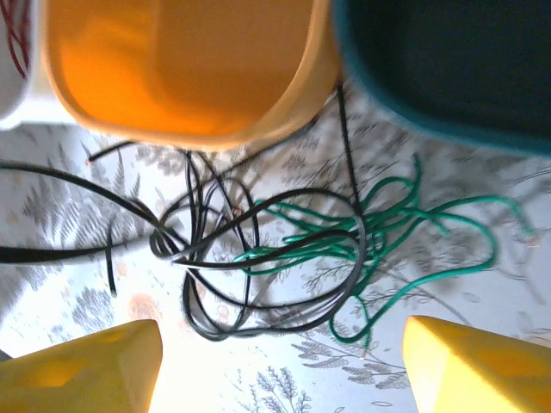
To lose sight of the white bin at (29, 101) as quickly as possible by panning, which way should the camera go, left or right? right
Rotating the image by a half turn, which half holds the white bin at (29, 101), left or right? right
